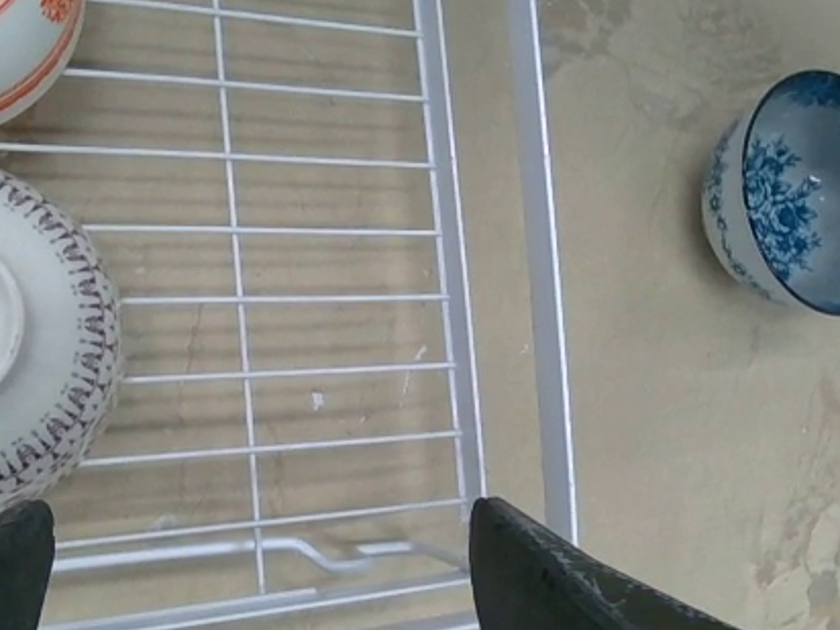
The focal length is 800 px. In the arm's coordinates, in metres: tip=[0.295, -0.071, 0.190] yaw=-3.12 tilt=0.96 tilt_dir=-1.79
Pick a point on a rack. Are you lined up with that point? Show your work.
Rack: at (264, 514)
Spot straight below the gripper: (132, 485)
Error right in the image: about 0.055 m
Error up in the image: about -0.012 m
Image right, in the arm's axes = (cos(yaw), sin(yaw)) = (cos(-3.12), sin(-3.12)) = (-1.000, -0.022)
Image up, in the arm's axes = (-sin(yaw), cos(yaw)) = (0.022, -1.000)
Move = error right * image right + error up * image up = 0.055 * (-1.000, -0.022) + (-0.012) * (0.022, -1.000) = (-0.055, 0.011) m
New position = tip + move = (0.295, -0.071) + (-0.055, 0.011) = (0.240, -0.060) m
Distance to move = sqrt((-0.055)^2 + 0.011^2) = 0.056 m
Lined up (within 0.02 m)? 0.056 >= 0.02, so no
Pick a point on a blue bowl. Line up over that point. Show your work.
Blue bowl: at (798, 223)
Spot straight below the gripper: (132, 485)
Error right in the image: about 0.347 m
Error up in the image: about 0.139 m
Image right, in the arm's axes = (cos(yaw), sin(yaw)) = (cos(-3.12), sin(-3.12)) = (-1.000, -0.022)
Image up, in the arm's axes = (-sin(yaw), cos(yaw)) = (0.022, -1.000)
Move = error right * image right + error up * image up = 0.347 * (-1.000, -0.022) + 0.139 * (0.022, -1.000) = (-0.344, -0.147) m
New position = tip + move = (0.295, -0.071) + (-0.344, -0.147) = (-0.049, -0.218) m
Distance to move = sqrt((-0.344)^2 + (-0.147)^2) = 0.374 m
Lined up already (within 0.02 m)? 0.374 >= 0.02, so no
